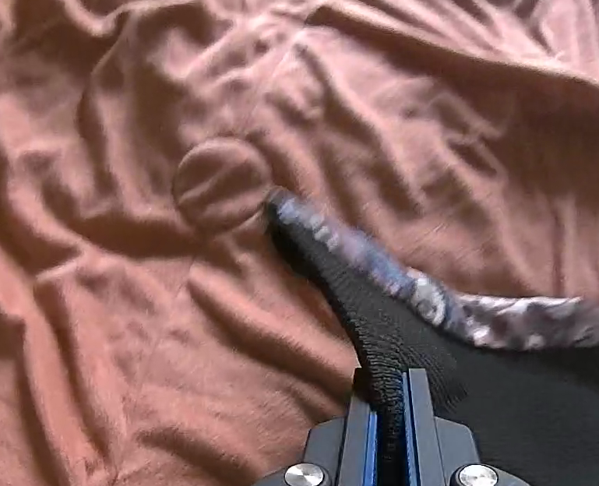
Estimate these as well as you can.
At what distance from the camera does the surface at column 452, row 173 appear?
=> Around 26.6 cm.
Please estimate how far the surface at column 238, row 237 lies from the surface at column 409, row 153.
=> The distance is about 10.9 cm.
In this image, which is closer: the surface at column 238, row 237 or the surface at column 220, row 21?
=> The surface at column 238, row 237, by the look of it.
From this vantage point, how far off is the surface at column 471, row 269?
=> It's 24.5 cm away.
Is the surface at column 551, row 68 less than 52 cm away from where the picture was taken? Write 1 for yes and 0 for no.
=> 1
